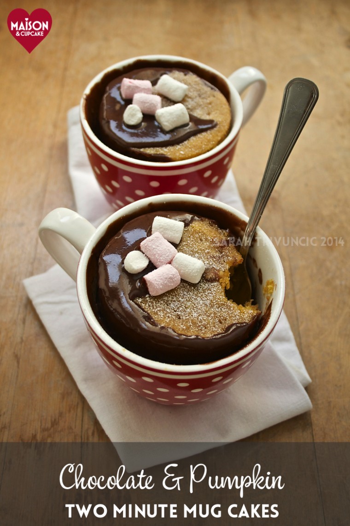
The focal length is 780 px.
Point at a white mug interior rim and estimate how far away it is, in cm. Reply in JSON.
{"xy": [152, 362], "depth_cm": 31.7}
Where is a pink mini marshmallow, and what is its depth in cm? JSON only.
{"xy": [158, 249], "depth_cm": 34.0}
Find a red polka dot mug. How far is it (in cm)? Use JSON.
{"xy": [131, 364], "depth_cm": 32.2}
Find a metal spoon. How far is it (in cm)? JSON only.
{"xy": [275, 164], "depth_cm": 34.8}
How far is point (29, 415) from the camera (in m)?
0.377
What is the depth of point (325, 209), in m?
0.469
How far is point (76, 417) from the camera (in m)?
0.377
